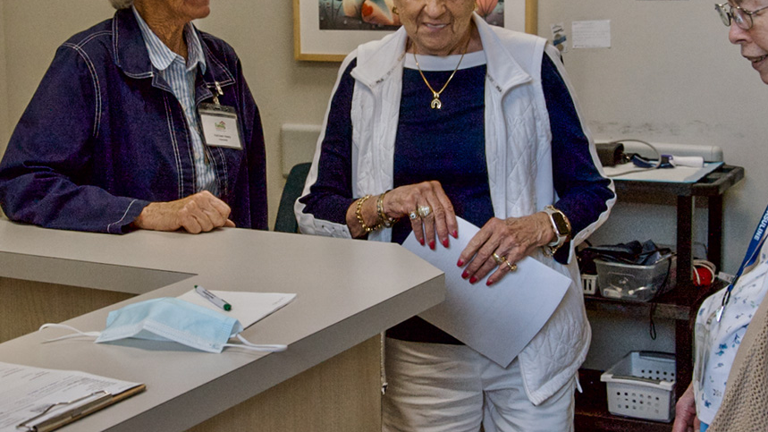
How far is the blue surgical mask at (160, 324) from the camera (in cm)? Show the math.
Edge pixels: (75, 332), (284, 350)
Real size across the view ≈ 27.6 cm
Size in the image = √((284 − 75)² + (350 − 332)²) = 210 px
Focal length ≈ 890 px
Depth = focal length × real size ÷ size in the image = 890 × 27.6 ÷ 210 = 117.0 cm
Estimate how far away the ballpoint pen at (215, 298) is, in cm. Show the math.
Edge pixels: (194, 286), (231, 309)
Real size across the view ≈ 6.4 cm
Size in the image = √((231 − 194)² + (309 − 286)²) = 44 px
Depth = focal length × real size ÷ size in the image = 890 × 6.4 ÷ 44 = 129.5 cm
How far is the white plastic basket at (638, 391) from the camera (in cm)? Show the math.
Edge pixels: (600, 379), (675, 379)
Real size across the view ≈ 27.0 cm
Size in the image = 675 − 600 = 75 px
Depth = focal length × real size ÷ size in the image = 890 × 27.0 ÷ 75 = 320.4 cm
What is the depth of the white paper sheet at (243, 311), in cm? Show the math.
Edge pixels: (178, 296), (292, 301)
Real size across the view ≈ 16.6 cm
Size in the image = √((292 − 178)² + (301 − 296)²) = 114 px
Depth = focal length × real size ÷ size in the image = 890 × 16.6 ÷ 114 = 129.6 cm
